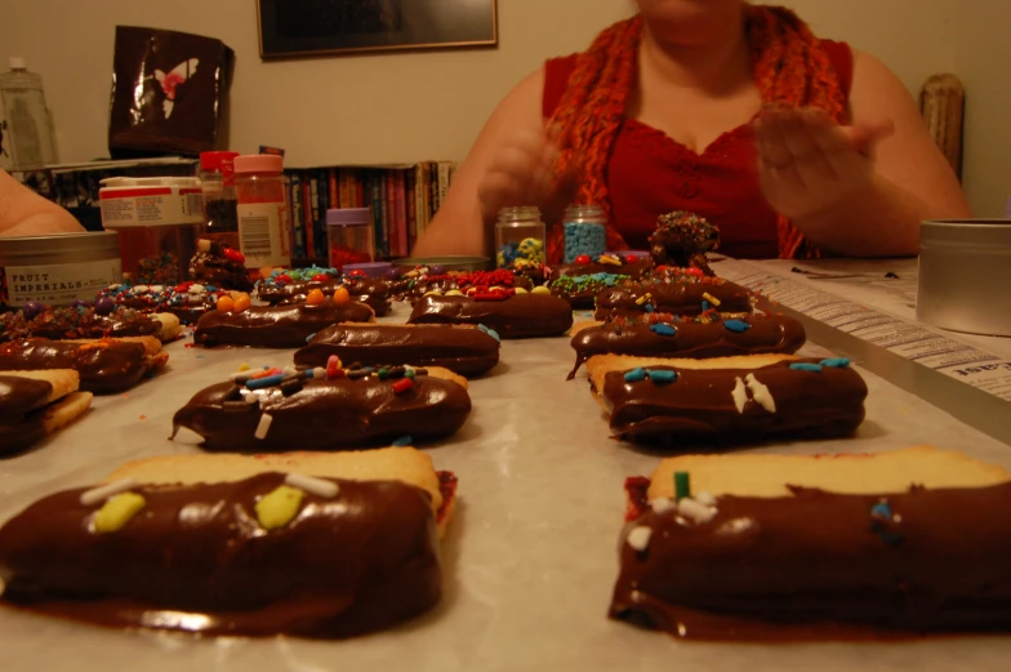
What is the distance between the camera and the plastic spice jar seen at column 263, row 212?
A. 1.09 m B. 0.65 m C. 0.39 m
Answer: A
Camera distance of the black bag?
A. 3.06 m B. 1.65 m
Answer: B
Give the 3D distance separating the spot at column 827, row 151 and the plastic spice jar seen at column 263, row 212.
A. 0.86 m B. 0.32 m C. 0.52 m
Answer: C
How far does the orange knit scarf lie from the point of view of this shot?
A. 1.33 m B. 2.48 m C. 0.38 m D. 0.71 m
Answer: A
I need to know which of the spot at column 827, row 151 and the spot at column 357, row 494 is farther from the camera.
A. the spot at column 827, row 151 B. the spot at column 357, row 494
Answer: A
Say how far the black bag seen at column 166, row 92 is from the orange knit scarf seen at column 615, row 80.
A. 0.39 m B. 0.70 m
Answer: B
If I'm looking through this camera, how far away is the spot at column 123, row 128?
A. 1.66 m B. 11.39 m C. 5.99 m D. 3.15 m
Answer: A
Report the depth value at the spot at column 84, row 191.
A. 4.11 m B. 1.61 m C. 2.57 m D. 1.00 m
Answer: B
